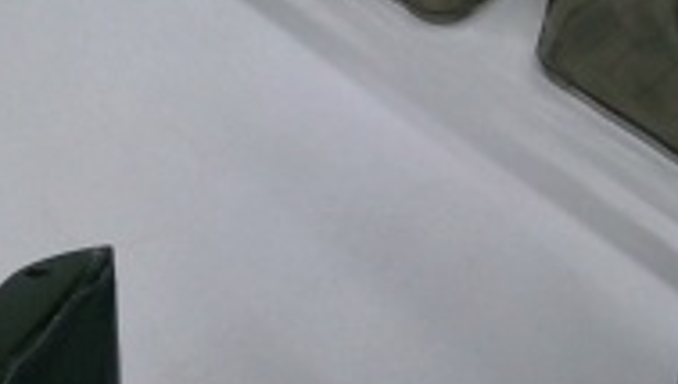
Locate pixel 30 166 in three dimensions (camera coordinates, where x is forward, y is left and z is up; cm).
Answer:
(19.3, 7.7, 0.6)

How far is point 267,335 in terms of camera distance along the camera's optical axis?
6.35 inches

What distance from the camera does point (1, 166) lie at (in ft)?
0.636

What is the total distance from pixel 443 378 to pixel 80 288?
0.295ft

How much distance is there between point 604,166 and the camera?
0.612ft

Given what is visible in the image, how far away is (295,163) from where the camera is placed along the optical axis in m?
0.190

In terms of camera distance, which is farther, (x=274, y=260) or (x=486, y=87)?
(x=486, y=87)

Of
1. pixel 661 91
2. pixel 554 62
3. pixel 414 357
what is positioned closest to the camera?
pixel 414 357

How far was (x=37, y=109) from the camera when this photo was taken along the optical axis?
0.206 metres

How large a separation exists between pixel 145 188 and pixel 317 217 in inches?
1.69

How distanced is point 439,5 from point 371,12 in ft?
0.066

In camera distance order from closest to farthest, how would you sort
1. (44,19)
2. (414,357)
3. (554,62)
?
1. (414,357)
2. (554,62)
3. (44,19)

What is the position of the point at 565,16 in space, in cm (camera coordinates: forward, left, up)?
(18.9, -5.4, 4.2)

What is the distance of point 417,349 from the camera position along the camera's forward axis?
0.520 ft

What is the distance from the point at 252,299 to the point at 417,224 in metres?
0.041

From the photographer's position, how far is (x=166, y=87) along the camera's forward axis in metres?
0.209

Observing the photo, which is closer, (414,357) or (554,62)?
(414,357)

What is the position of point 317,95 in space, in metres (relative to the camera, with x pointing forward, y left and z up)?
(0.205, 0.006, 0.025)

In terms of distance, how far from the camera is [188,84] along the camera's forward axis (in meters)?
0.209

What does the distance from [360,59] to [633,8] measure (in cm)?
7.1

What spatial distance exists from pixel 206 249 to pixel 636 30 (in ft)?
0.352

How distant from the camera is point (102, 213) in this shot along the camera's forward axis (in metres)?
0.183
